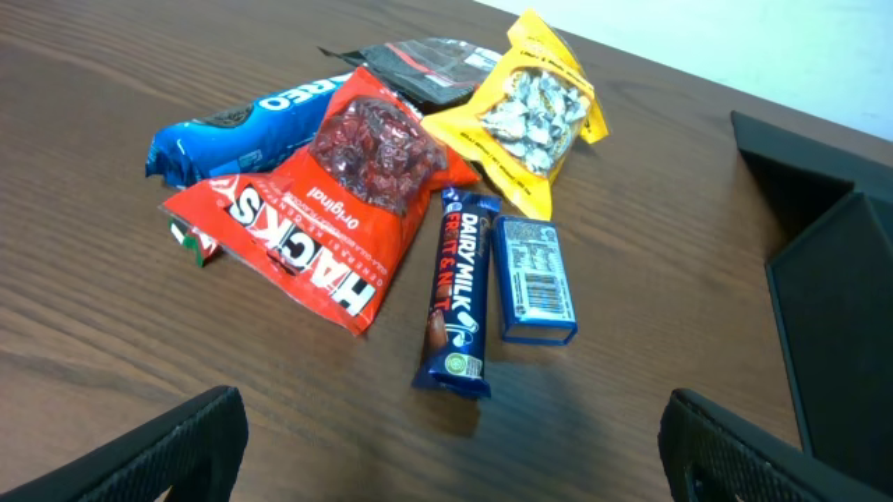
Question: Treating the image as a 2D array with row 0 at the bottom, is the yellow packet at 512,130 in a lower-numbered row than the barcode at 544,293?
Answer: No

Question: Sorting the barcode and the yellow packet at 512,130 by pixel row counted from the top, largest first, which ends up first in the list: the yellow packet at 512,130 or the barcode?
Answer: The barcode

